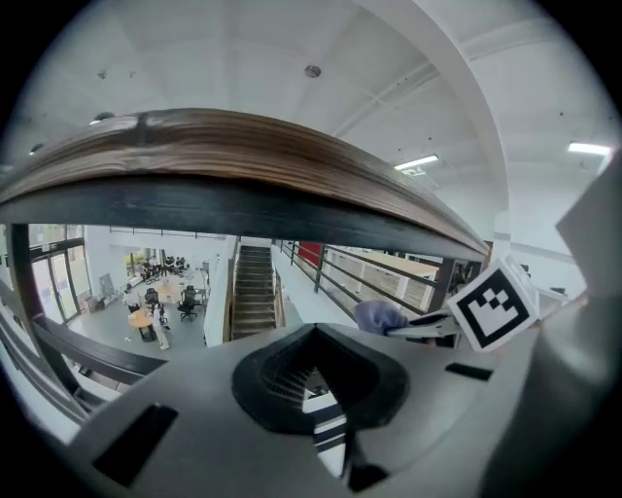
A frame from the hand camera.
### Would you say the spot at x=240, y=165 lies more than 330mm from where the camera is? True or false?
False

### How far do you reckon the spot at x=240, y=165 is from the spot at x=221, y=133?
93mm

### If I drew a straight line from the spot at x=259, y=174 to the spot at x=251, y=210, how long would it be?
56mm

